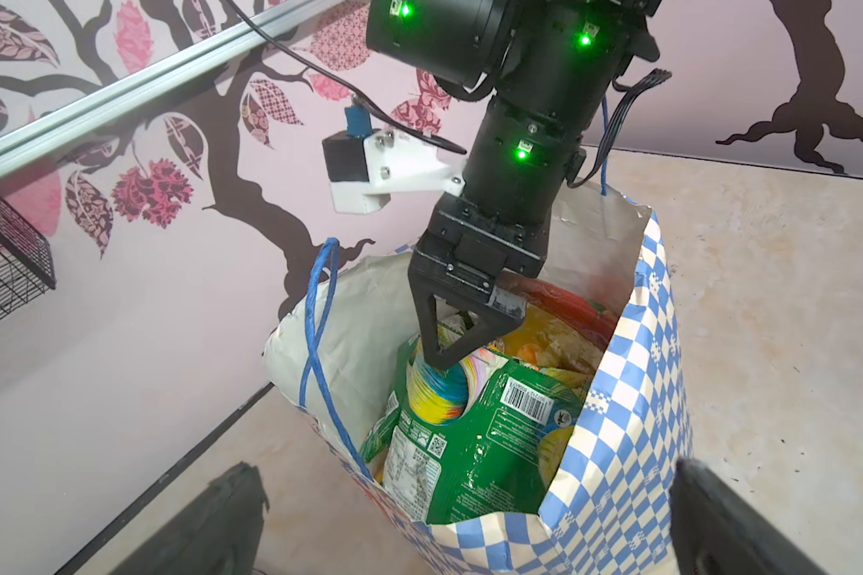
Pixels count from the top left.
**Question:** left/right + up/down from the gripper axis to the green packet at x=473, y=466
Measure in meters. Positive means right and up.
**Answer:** (0.010, -0.183)

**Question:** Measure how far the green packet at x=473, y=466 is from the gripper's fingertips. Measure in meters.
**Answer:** 0.235

